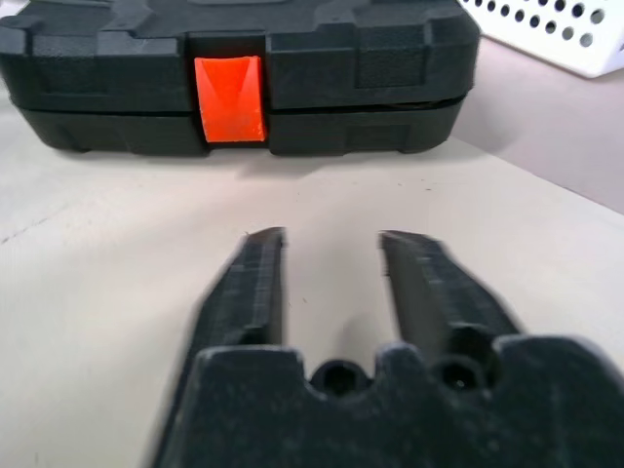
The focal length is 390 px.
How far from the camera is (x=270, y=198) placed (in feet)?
0.604

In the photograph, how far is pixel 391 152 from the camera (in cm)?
21.1

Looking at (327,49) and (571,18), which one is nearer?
(327,49)

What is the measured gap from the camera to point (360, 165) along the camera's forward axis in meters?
0.203

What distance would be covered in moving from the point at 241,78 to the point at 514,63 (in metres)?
0.249

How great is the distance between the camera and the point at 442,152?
8.32 inches

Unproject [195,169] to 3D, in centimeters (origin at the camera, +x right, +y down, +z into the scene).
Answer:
(-5.8, -3.3, 20.0)

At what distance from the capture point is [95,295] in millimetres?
142

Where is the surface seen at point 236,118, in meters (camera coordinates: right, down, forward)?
(-0.033, -0.053, 0.178)

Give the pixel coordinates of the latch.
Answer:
[229, 97]

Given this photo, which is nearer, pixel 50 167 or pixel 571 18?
pixel 50 167

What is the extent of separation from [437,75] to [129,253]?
0.503ft

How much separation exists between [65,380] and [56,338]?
0.016m

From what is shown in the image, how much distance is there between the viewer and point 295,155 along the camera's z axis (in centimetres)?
20.8

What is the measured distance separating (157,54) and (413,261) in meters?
0.145

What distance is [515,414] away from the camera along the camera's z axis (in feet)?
0.174

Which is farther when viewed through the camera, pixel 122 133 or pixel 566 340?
pixel 122 133

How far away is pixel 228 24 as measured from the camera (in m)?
0.174

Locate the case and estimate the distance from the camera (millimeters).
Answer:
(371,58), 164 millimeters
